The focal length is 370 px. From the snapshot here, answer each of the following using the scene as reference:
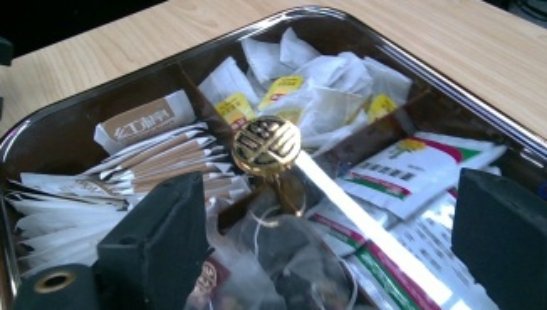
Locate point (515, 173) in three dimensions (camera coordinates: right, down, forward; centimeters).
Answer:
(13.5, 1.0, 19.2)

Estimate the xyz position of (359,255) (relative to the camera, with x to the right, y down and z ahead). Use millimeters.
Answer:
(41, 48, 168)

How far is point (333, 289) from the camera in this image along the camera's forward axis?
0.494ft

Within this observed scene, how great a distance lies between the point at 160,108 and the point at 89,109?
45 mm

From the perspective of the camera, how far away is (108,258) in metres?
0.067

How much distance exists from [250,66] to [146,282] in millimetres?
223

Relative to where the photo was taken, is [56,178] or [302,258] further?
[56,178]

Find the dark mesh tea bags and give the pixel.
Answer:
[297, 299]

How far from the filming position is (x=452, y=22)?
0.365m

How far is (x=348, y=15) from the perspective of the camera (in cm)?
27.2

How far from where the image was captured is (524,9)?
1505mm

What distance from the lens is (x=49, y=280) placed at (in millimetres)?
65

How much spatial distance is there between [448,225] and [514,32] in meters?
0.285

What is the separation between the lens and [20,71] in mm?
379

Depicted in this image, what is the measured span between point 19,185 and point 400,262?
214 millimetres

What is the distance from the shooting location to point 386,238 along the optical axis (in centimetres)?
16.8

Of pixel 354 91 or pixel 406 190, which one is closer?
pixel 406 190

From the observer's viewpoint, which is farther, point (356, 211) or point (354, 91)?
point (354, 91)
